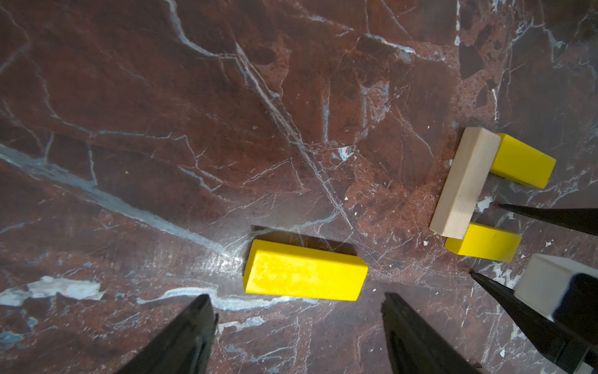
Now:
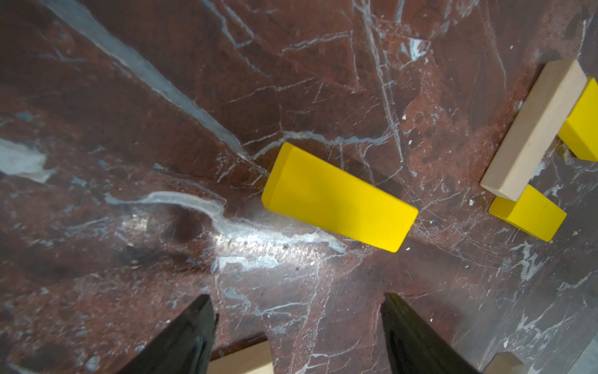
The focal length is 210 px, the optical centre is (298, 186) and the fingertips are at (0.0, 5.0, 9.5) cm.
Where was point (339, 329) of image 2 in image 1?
[326, 362]
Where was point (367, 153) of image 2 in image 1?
[321, 230]
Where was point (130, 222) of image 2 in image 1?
[154, 313]
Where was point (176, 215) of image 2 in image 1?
[184, 302]
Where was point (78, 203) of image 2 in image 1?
[120, 308]
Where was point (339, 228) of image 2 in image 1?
[306, 292]
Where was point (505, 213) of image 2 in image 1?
[456, 249]
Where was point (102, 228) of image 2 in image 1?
[136, 320]
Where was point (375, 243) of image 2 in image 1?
[338, 297]
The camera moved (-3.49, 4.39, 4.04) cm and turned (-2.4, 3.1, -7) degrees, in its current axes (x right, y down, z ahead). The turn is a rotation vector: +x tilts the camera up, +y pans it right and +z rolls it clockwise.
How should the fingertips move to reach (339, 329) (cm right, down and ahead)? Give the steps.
Match in image 1: (326, 362)
Lens distortion: small
Without the rotation = (326, 362) rotated by (2.4, -3.1, 7) degrees = (293, 348)
Shift in x = 293 − 339 = -46 px
Pixels from centre = 293 − 298 = -5 px
Depth = (focal length × move right − pixels from centre × move ahead) ÷ shift = (210 × (-3.49) − (-5) × 4.04) ÷ (-46) = (-732.9 − (-20.2)) ÷ (-46) = -712.7 ÷ (-46) = 15.5 cm
Right of the camera ≈ 3.1 cm
Down from the camera ≈ 9.9 cm
From the fingertips = (right, down, depth) − fingertips = (3.1, 9.9, 15.5) − (0.0, 5.0, 9.5) = (3.1, 4.9, 6.0) cm
Between the fingers? no
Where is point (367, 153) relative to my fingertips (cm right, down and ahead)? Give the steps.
Match in image 1: (321, 230)
Lens distortion: small, but non-square pixels can throw off triangulation
Estimated depth ≈ 12.2 cm
Right of the camera = (x − centre x) × depth ÷ focal length = (367 − 298) × 12.2 ÷ 210 = 4.0 cm
Down from the camera = (y − centre y) × depth ÷ focal length = (153 − 186) × 12.2 ÷ 210 = -1.9 cm
From the fingertips = (right, down, depth) − fingertips = (4.0, -1.9, 12.2) − (0.0, 5.0, 9.5) = (4.0, -6.9, 2.7) cm
Between the fingers? no
